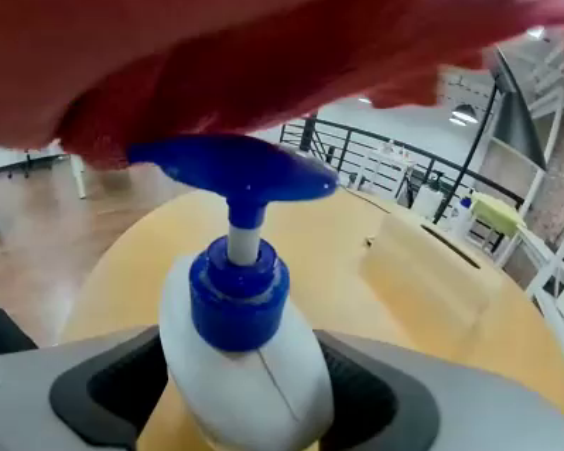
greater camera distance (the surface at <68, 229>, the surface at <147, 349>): The surface at <68, 229>.
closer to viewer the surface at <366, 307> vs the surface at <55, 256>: The surface at <366, 307>.
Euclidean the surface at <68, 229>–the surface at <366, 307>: 80.7 inches.
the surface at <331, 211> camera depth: 22.6 inches.
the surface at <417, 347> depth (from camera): 9.6 inches.
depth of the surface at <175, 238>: 12.8 inches.
